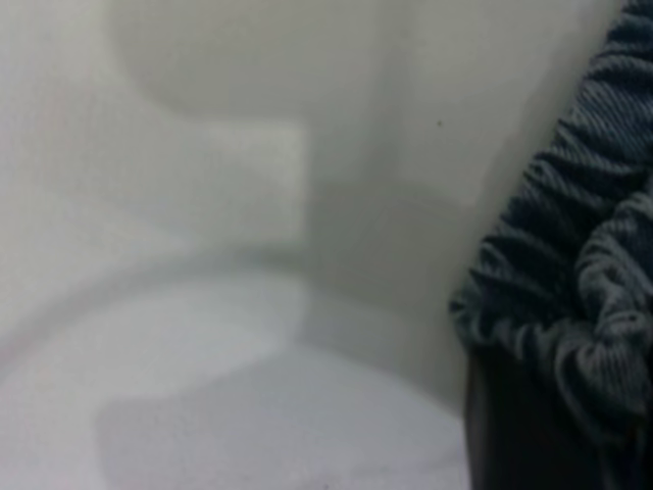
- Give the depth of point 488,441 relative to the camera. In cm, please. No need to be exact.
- 9 cm
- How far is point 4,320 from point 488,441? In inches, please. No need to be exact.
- 7 in
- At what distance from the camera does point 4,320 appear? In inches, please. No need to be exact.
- 8 in
